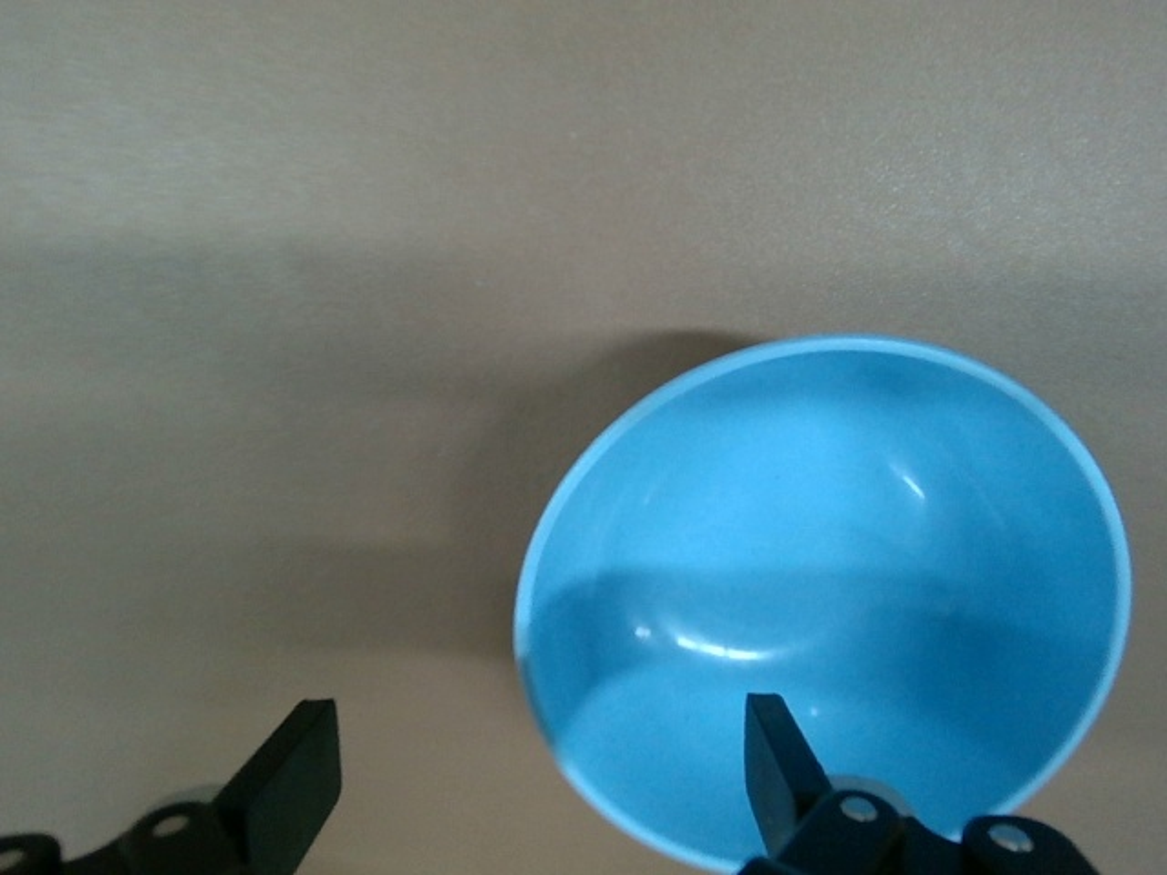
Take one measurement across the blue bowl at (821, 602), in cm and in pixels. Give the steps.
Real size: about 13.7 cm
Opposite edges: (514, 645), (1127, 547)
Apparent size = sqrt((1127 - 514)^2 + (645 - 547)^2) = 621 px
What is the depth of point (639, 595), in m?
0.204
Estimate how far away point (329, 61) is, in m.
0.181
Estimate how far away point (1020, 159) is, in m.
0.183
